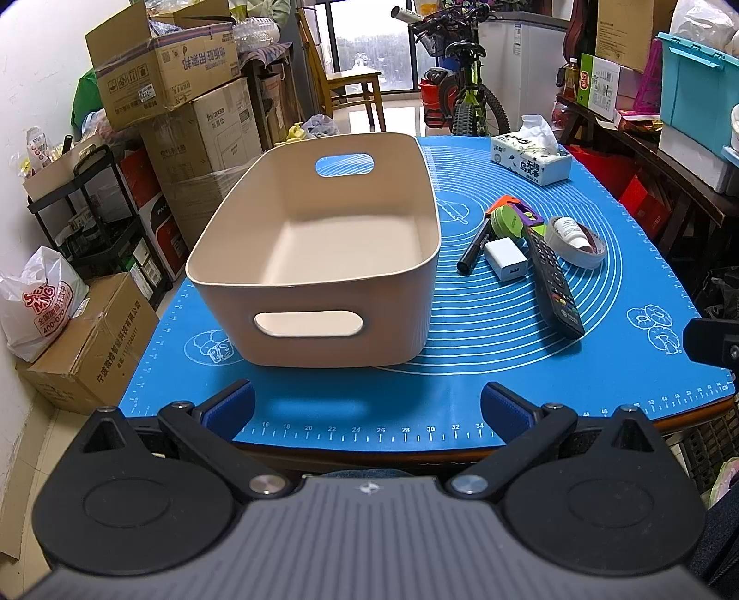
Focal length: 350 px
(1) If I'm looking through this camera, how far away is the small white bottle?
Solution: 36.8 centimetres
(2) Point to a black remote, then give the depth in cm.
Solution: (552, 279), 31.9 centimetres
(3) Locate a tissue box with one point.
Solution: (531, 159)
